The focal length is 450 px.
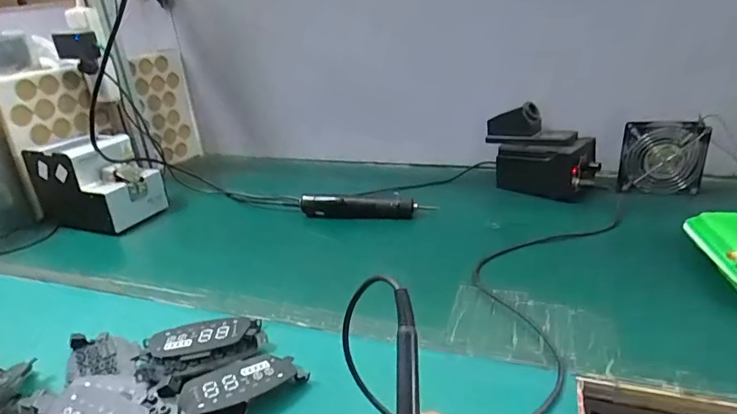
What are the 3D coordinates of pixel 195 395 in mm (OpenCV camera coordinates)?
(-153, 167, 401)

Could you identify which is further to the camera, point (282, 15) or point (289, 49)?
point (289, 49)

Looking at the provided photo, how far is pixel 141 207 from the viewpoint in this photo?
0.832 meters

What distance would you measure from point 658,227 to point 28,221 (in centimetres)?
110.0

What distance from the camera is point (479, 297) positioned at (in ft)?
1.809

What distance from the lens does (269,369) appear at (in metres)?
0.437

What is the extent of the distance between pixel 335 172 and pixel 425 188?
241mm

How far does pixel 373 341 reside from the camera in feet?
1.619

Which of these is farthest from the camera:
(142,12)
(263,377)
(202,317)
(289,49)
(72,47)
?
(289,49)

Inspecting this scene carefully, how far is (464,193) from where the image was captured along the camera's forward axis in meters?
0.826

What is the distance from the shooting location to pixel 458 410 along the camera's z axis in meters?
0.447

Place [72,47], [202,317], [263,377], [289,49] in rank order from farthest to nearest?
[289,49] > [72,47] > [202,317] > [263,377]

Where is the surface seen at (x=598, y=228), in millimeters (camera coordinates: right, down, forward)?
(350, 33, 690)

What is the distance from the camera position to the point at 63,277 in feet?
2.163

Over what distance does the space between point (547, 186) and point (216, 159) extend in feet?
2.700

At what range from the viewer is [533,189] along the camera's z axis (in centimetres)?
80.5

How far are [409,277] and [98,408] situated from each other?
0.472 m

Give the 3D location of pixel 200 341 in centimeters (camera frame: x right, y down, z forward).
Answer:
(-17.7, 14.2, 47.8)

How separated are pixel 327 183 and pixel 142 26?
2.010 ft

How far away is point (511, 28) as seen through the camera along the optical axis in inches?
36.72

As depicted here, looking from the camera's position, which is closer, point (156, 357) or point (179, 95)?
point (156, 357)

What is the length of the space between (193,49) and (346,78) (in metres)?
0.431

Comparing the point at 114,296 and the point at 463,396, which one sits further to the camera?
the point at 114,296
